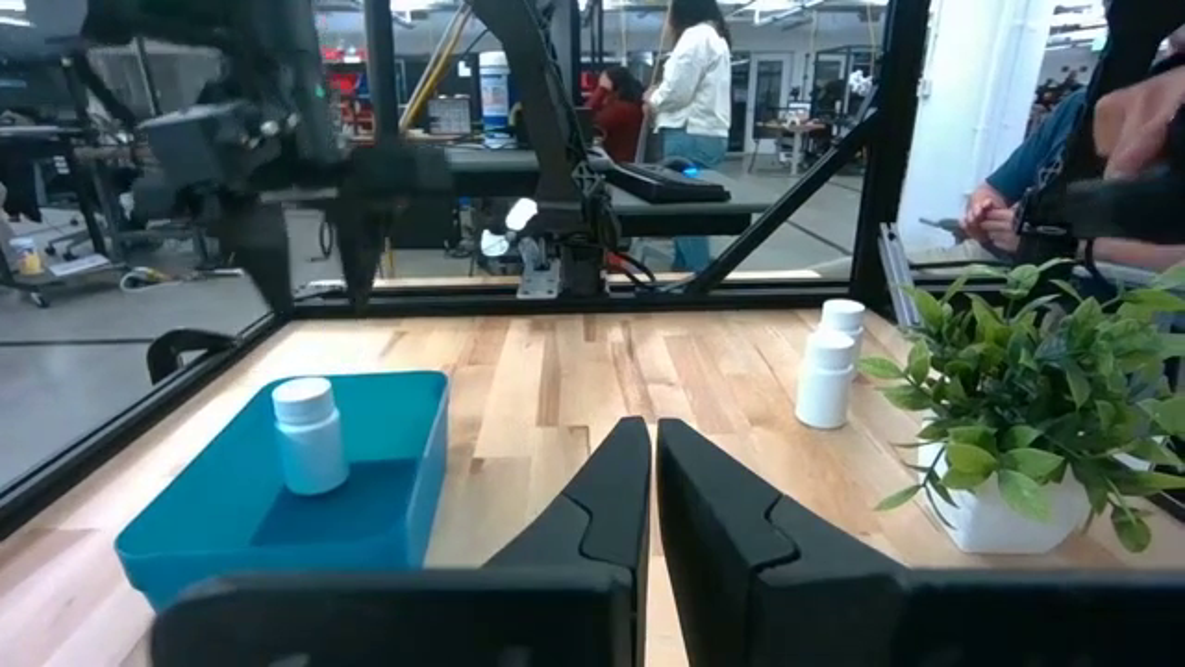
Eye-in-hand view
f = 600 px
If the robot turned its wrist camera as little as possible so that the teal basket at <224, 525> just slipped out of view, would it turn right or left?
Right
Would turning the camera right swing it away from or toward the teal basket at <224, 525>?
Away from
Is the bottle at <315, 465> closer to the image's left edge than to its right edge?
Yes
